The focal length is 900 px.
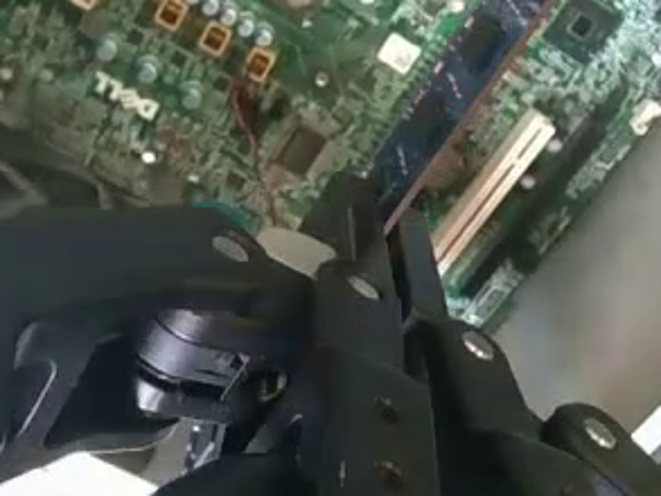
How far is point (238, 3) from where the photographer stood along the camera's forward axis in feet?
1.085

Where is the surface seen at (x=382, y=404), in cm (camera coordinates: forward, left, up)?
(9.3, -0.5, -1.6)

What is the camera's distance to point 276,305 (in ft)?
0.369

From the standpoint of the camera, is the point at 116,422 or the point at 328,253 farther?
the point at 328,253

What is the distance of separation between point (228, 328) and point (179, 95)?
0.834 ft

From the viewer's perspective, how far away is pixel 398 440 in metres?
0.087

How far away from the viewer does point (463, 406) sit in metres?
0.108

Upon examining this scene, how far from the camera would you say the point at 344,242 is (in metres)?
0.140

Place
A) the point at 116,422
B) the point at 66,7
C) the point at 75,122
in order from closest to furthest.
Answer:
the point at 116,422
the point at 66,7
the point at 75,122

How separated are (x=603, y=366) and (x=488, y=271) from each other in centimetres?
8.2

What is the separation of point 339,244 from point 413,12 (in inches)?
8.39

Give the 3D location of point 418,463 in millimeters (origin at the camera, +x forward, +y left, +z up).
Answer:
(86, -8, -21)

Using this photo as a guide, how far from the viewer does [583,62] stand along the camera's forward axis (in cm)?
33.8

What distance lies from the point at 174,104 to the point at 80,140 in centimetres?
4.2

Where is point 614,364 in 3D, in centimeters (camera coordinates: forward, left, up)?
(30.2, -9.7, -4.0)

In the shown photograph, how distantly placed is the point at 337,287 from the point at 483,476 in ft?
0.118

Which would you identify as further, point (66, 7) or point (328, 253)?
point (66, 7)

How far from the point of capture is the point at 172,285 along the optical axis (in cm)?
10.5

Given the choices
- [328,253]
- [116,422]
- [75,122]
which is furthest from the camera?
[75,122]

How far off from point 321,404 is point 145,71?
0.871 feet

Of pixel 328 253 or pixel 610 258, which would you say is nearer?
pixel 328 253

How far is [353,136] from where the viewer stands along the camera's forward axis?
1.164 feet

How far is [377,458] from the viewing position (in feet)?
0.272
